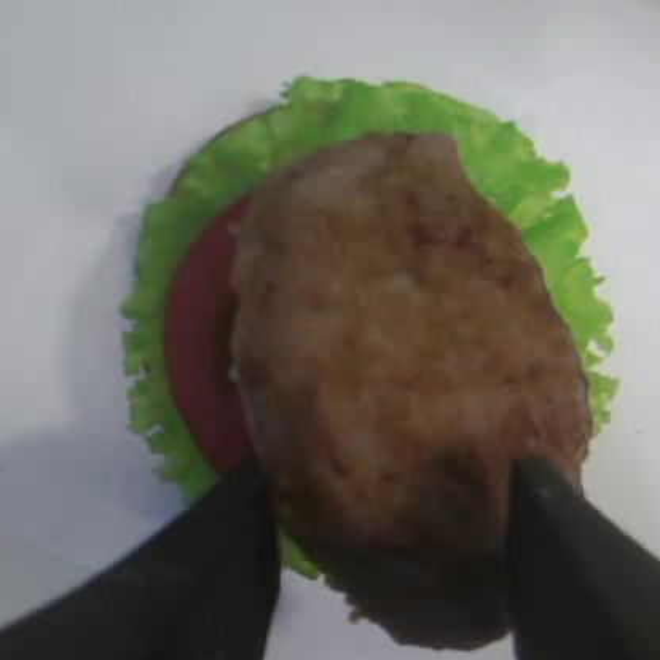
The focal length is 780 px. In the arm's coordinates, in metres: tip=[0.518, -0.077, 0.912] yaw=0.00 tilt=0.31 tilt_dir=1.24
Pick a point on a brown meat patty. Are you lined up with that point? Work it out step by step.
Brown meat patty: pixel (402, 375)
Going straight down, the gripper lands at: (395, 518)
Gap right in the image ≈ 0.000 m
Gap up in the image ≈ 0.023 m
Image right, in the arm's axes = (cos(yaw), sin(yaw)) = (cos(0.00), sin(0.00)) = (1.000, 0.000)
Image up, in the arm's axes = (-sin(yaw), cos(yaw)) = (0.000, 1.000)
Move = gap right × image right + gap up × image up = 0.000 × (1.000, 0.000) + 0.023 × (0.000, 1.000) = (0.000, 0.023) m
Target = tip + move = (0.518, -0.077) + (0.000, 0.023) = (0.518, -0.054) m
Distance to move = √(0.000² + 0.023²) = 0.023 m
Lined up (within 0.02 m)? 0.023 ≥ 0.02, so no
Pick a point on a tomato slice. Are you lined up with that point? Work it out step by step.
Tomato slice: pixel (201, 345)
Going straight down, the gripper lands at: (395, 518)
Gap right in the image ≈ -0.036 m
Gap up in the image ≈ 0.024 m
Image right, in the arm's axes = (cos(yaw), sin(yaw)) = (cos(0.00), sin(0.00)) = (1.000, 0.000)
Image up, in the arm's axes = (-sin(yaw), cos(yaw)) = (0.000, 1.000)
Move = gap right × image right + gap up × image up = -0.036 × (1.000, 0.000) + 0.024 × (0.000, 1.000) = (-0.036, 0.024) m
Target = tip + move = (0.518, -0.077) + (-0.036, 0.024) = (0.482, -0.053) m
Distance to move = √((-0.036)² + 0.024²) = 0.043 m
Lined up (within 0.02 m)? 0.043 ≥ 0.02, so no
